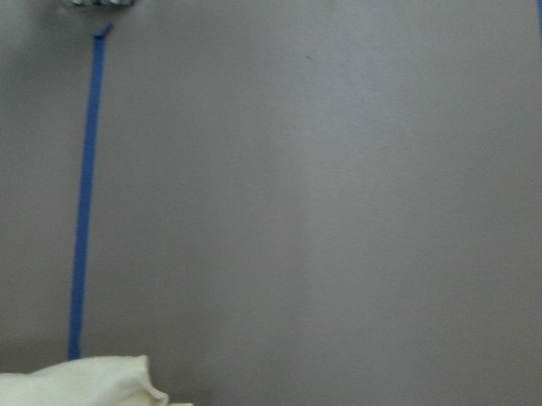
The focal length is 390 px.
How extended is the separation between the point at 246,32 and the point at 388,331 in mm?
286

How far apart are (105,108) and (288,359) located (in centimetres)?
26.4

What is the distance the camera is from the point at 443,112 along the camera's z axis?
1.124 ft

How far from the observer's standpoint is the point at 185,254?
32.2cm

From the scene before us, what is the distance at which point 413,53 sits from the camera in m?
0.352

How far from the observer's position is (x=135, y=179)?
33.3cm

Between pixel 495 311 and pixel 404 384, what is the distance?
0.311 ft

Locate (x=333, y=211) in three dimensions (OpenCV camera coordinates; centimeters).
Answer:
(5.1, 0.9, 32.9)

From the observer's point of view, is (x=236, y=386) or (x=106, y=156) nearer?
(x=236, y=386)

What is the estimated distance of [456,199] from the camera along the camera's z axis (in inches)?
13.02

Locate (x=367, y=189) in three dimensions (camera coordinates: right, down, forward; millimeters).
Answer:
(81, -10, 332)

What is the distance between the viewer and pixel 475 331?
0.314m

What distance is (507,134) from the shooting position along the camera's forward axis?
1.113ft

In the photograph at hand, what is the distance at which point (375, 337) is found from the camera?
0.313m

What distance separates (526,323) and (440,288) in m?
0.073

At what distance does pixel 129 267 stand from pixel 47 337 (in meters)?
0.083

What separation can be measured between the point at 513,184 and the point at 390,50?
15.8cm

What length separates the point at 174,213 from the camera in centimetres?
32.8

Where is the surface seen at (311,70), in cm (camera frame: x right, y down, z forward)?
(3.5, -11.7, 35.0)

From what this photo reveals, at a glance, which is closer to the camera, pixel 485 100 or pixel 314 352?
pixel 314 352

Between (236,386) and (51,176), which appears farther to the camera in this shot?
(51,176)
